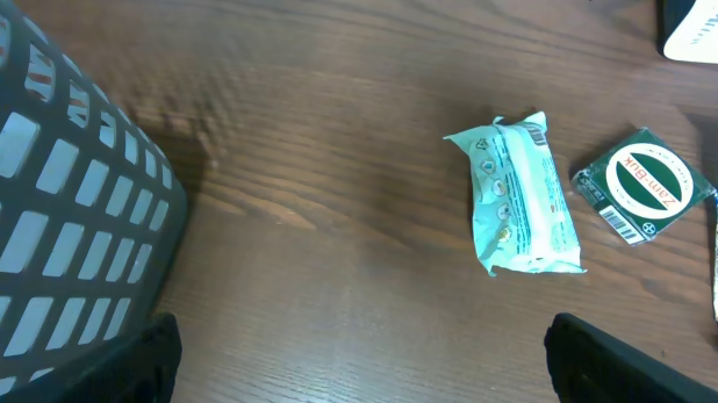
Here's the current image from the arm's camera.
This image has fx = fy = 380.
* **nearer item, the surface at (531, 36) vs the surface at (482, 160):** the surface at (482, 160)
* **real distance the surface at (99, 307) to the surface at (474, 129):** 27.2cm
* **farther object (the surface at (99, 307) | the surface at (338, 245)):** the surface at (338, 245)
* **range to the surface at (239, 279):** 29.5cm
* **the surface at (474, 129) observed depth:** 28.2cm
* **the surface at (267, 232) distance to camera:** 30.3cm
